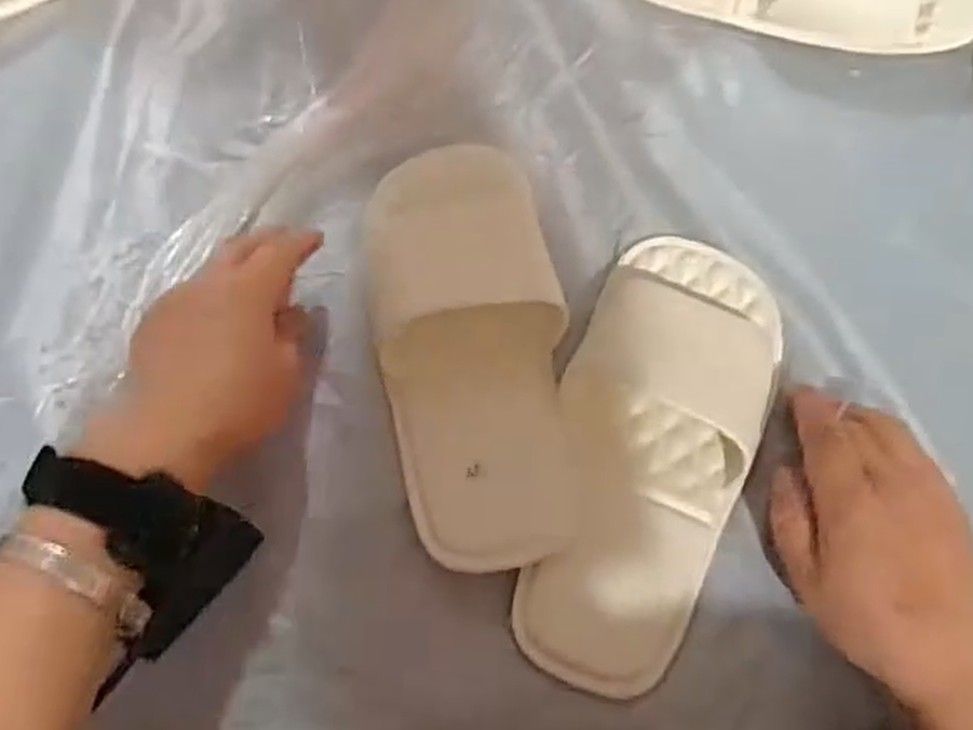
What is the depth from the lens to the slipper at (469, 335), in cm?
42.8
